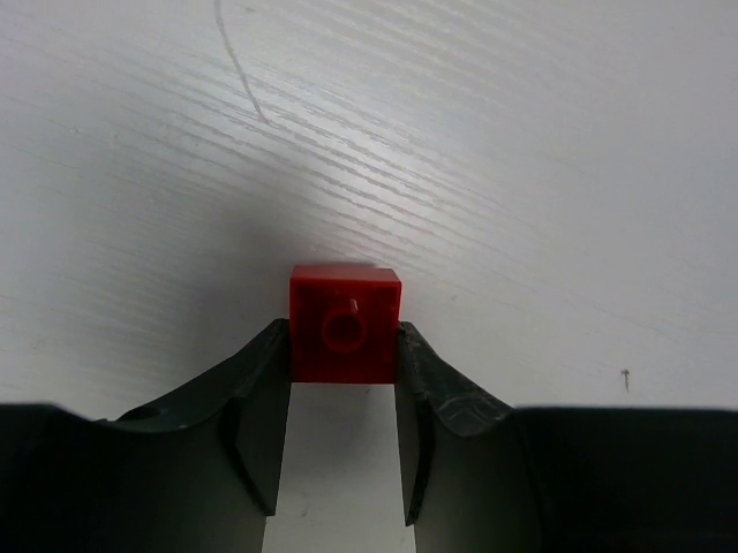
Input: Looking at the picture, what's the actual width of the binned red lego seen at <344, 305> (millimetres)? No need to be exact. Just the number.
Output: 32
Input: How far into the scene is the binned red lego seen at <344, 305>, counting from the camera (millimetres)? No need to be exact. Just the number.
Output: 131
